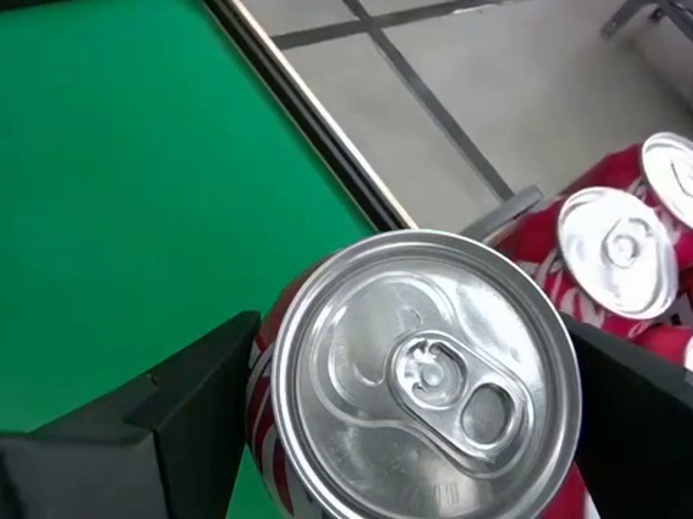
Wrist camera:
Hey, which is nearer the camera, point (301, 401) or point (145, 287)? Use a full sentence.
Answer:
Of point (301, 401) and point (145, 287), nearest the camera position is point (301, 401).
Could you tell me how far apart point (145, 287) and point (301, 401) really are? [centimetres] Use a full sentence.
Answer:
The 3D distance between point (145, 287) and point (301, 401) comes to 34.7 centimetres.
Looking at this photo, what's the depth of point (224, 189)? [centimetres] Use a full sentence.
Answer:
Point (224, 189) is at a depth of 44.4 centimetres.
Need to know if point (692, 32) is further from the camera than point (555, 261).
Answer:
yes
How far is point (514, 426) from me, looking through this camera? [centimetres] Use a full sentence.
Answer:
Point (514, 426) sits 7.6 centimetres from the camera.
